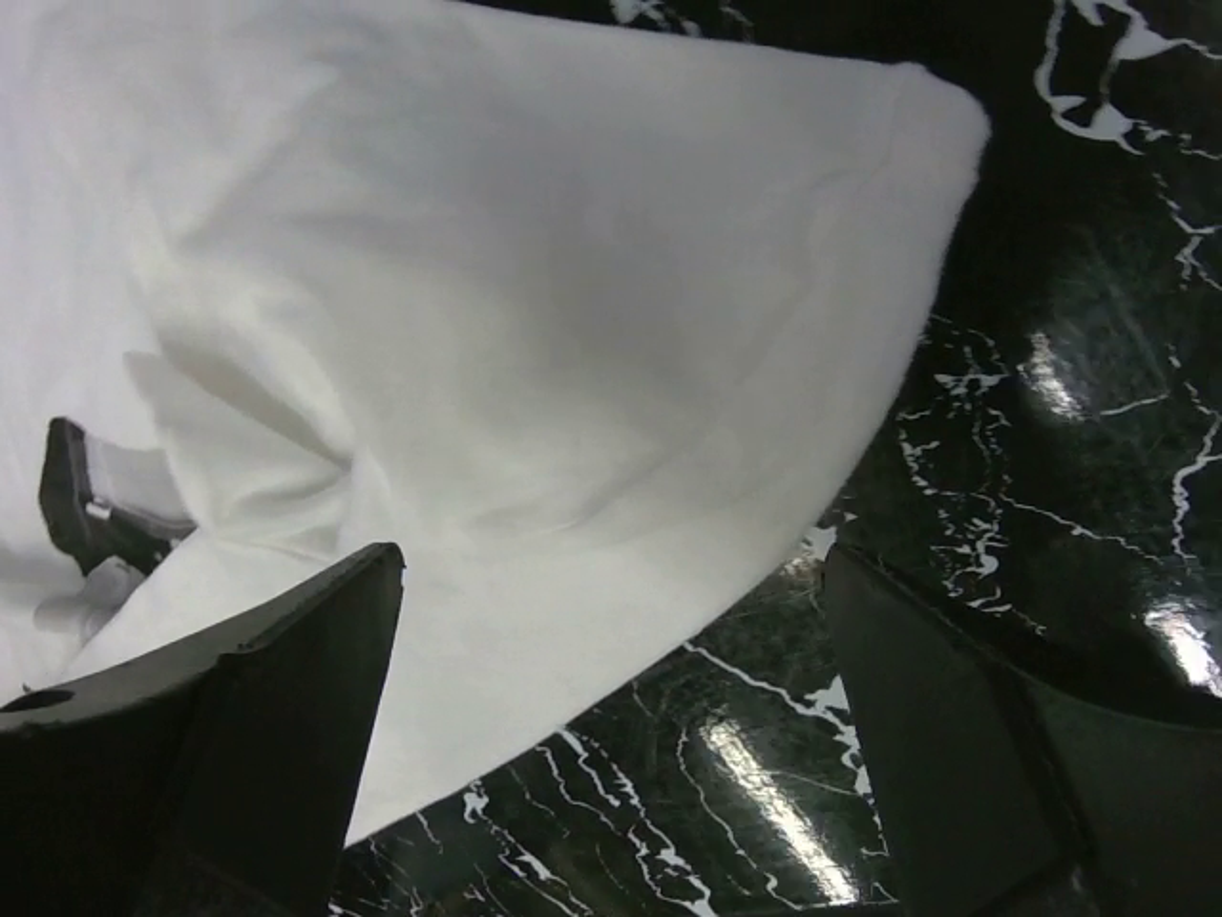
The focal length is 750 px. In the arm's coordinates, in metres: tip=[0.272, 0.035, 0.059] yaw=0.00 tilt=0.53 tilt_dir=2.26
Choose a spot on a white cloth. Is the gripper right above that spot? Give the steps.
White cloth: at (541, 304)
Where the gripper would land: (668, 475)
Offset right in the picture ≈ -0.031 m
Offset up in the picture ≈ 0.040 m
Picture right, in the arm's axes = (cos(yaw), sin(yaw)) = (cos(0.00), sin(0.00)) = (1.000, 0.000)
Picture up, in the arm's axes = (-sin(yaw), cos(yaw)) = (0.000, 1.000)
Move = offset right × picture right + offset up × picture up = -0.031 × (1.000, 0.000) + 0.040 × (0.000, 1.000) = (-0.031, 0.040) m
Goal = tip + move = (0.272, 0.035) + (-0.031, 0.040) = (0.241, 0.075) m
Distance to move = √((-0.031)² + 0.040²) = 0.051 m
Lined up (within 0.02 m)? 0.051 ≥ 0.02, so no
